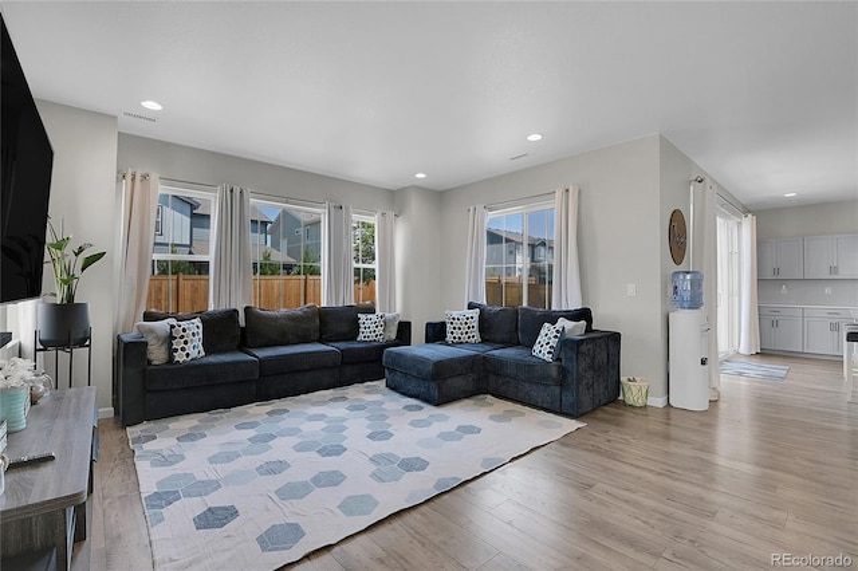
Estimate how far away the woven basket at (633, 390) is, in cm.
388.8
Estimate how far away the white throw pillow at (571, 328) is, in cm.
391.1
